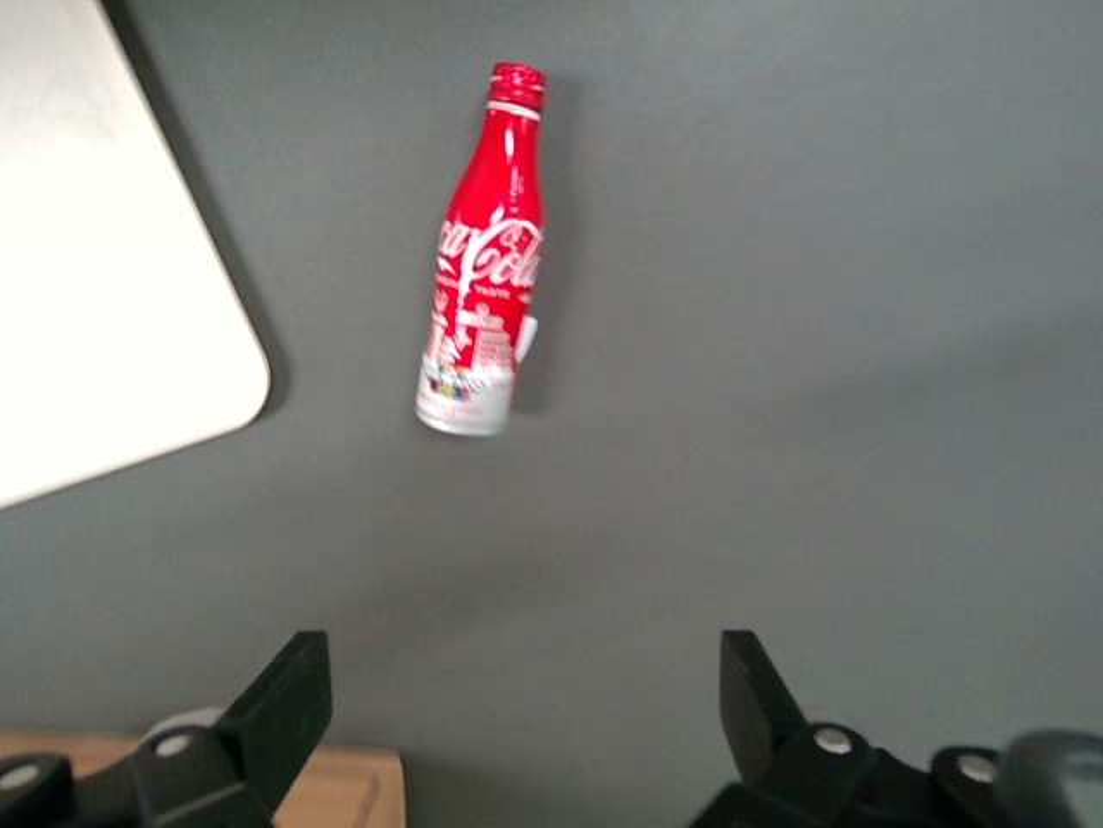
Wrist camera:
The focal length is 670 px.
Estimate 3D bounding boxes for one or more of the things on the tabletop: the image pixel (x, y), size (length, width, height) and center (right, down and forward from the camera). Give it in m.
1. red coca-cola bottle: [492, 232], [0.183, 0.051, 0.047], [-0.030, -0.081, 0.350] m

